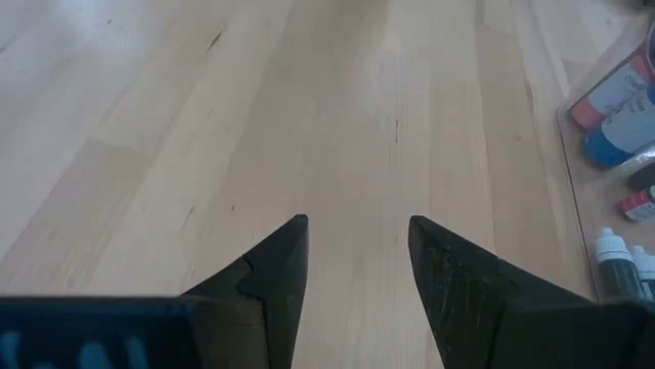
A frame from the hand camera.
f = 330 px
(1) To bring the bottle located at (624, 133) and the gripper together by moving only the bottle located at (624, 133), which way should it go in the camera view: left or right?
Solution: Left.
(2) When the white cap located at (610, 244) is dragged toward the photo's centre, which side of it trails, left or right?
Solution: Right.
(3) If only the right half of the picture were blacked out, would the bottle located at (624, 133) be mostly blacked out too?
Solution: Yes.
